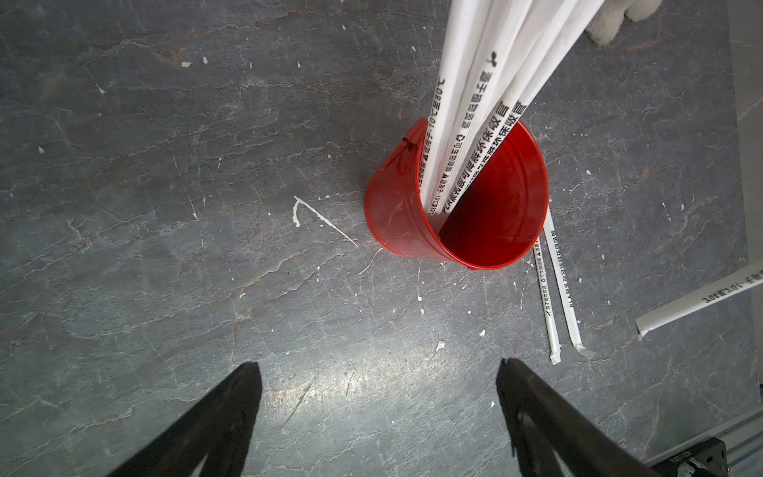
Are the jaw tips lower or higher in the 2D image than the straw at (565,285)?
Lower.

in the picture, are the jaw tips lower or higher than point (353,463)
Higher.

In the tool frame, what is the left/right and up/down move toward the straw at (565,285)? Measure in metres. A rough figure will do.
Right by 0.23 m; down by 0.12 m.

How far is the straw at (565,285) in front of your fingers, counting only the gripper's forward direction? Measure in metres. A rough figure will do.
About 0.20 m.

